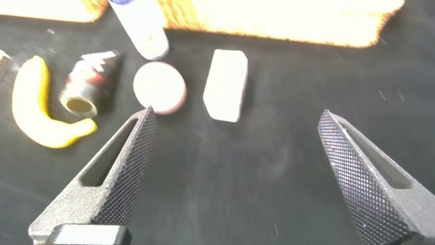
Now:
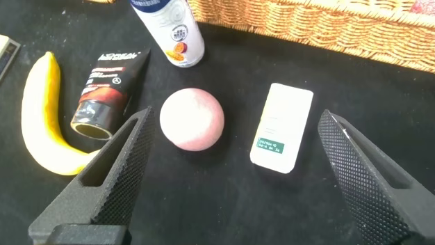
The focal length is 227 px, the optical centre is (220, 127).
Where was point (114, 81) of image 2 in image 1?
[98, 70]
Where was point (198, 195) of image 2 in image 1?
[169, 145]
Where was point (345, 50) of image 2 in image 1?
[271, 36]
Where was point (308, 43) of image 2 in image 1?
[244, 34]
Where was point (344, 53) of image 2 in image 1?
[271, 38]
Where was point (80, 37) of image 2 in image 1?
[66, 47]
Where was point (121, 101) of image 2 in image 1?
[103, 83]
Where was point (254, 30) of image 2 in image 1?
[206, 30]
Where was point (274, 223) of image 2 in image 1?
[230, 155]
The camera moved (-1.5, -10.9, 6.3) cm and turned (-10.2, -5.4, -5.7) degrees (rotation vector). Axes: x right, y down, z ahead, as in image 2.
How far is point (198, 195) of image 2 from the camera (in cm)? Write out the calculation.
Same point in image 1: (169, 145)
Lens distortion: small
With the camera's turn undone = (169, 145) rotated by (10.2, 5.4, 5.7) degrees = (191, 101)
Shift in y = 101 - 195 = -94 px
Pixels from centre = 101 - 127 = -26 px
Depth = (focal length · move down - pixels from centre · move ahead) / shift = (227 · (-10.9) - (-26) · 6.3) / (-94) = (-2474.3 - (-163.8)) / (-94) = -2310.5 / (-94) = 24.6 cm
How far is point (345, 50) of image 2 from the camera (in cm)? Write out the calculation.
Same point in image 1: (271, 36)
Lens distortion: small
With the camera's turn undone = (271, 36) rotated by (10.2, 5.4, 5.7) degrees = (312, -11)
Shift in y = -11 - 50 = -61 px
Pixels from centre = -11 - 127 = -138 px
Depth = (focal length · move down - pixels from centre · move ahead) / shift = (227 · (-10.9) - (-138) · 6.3) / (-61) = (-2474.3 - (-869.4)) / (-61) = -1604.9 / (-61) = 26.3 cm
